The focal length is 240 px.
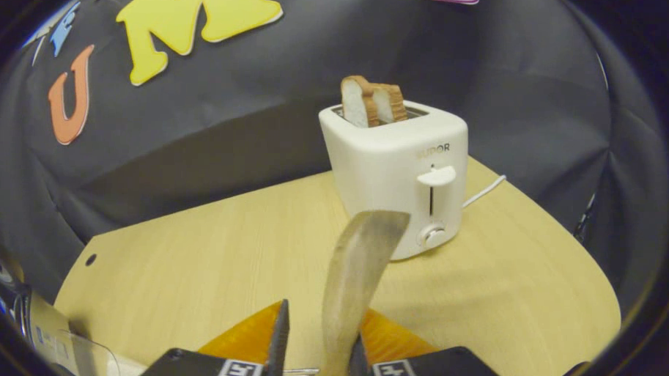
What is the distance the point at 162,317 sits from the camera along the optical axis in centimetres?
21.9

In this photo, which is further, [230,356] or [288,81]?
[288,81]

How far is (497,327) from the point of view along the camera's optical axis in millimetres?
146

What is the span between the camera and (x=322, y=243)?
314 millimetres

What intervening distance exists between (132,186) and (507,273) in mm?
762

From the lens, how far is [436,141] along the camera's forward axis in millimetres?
192

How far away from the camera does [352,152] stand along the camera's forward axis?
0.711 feet

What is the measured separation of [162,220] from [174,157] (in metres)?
0.188

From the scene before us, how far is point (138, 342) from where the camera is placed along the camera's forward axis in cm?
17.8

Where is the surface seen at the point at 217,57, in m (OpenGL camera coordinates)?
(-0.199, 0.277, -0.340)

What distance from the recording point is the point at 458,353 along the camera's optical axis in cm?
6.5

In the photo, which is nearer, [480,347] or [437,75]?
[480,347]

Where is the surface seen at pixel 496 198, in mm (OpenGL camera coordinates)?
(245, -8, -307)

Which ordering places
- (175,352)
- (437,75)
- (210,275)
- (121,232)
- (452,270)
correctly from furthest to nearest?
1. (121,232)
2. (437,75)
3. (210,275)
4. (452,270)
5. (175,352)

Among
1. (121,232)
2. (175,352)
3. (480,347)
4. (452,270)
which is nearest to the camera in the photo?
(175,352)

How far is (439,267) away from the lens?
231mm

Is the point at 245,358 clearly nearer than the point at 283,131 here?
Yes

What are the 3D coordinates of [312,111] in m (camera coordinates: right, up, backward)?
(-0.036, 0.156, -0.414)

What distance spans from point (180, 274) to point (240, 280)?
118 mm

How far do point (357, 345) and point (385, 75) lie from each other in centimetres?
43.4

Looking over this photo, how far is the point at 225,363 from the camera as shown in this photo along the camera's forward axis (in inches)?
2.26

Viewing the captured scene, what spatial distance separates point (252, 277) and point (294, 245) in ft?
0.251

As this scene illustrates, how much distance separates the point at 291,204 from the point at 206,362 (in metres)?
0.358
